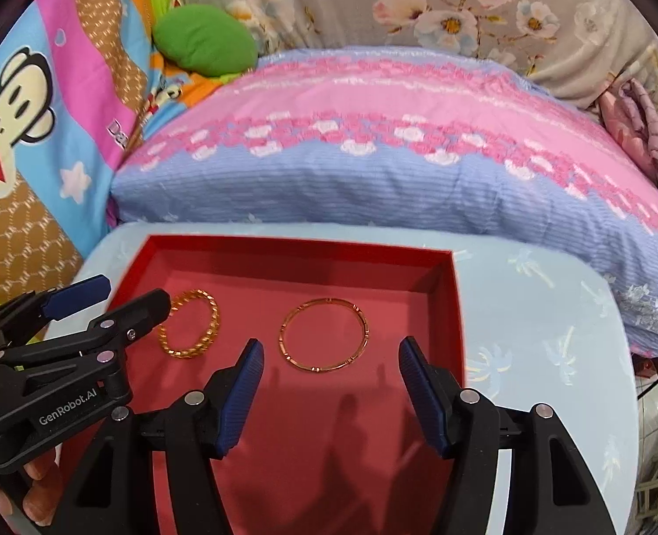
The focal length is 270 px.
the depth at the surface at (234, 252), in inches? Approximately 8 in.
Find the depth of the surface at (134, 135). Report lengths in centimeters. Its depth is about 36 cm.
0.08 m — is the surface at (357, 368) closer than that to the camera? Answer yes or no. No
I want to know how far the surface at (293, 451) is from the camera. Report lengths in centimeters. I'd say 14 cm.
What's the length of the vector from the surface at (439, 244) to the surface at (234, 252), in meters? About 0.17 m, straight-line.
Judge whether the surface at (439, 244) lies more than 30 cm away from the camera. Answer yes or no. No
